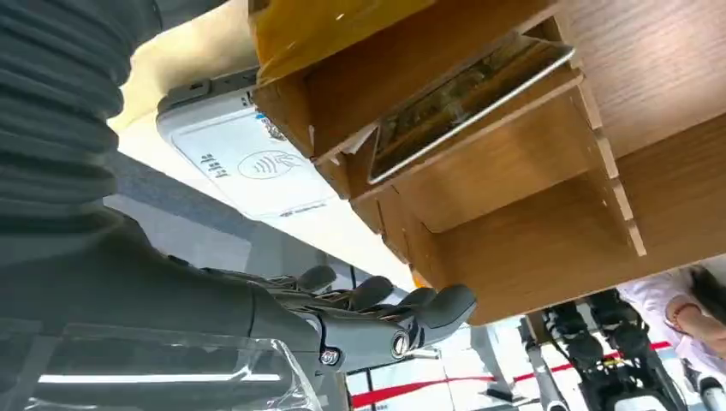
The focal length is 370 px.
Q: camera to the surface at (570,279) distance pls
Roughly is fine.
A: 19cm.
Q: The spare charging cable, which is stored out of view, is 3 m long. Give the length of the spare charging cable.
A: The spare charging cable is 3 m long.
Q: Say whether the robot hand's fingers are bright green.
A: No, the robot hand's fingers are not bright green.
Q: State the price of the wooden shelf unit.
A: Can't tell from the photo.
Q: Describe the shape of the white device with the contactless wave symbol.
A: It is roughly a rectangular block with rounded corners.
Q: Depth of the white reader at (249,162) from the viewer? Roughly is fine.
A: 22cm.
